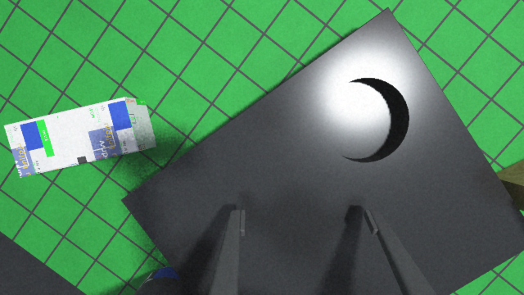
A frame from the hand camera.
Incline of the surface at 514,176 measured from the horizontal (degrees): 90
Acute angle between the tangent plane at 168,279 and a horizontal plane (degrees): 90
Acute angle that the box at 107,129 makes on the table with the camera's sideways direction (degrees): 13
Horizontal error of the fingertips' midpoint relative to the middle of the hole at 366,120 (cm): 6.3
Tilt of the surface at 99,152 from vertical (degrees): 90
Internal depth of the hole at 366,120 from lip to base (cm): 1.6
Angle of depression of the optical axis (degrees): 83
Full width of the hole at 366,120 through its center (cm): 5.0
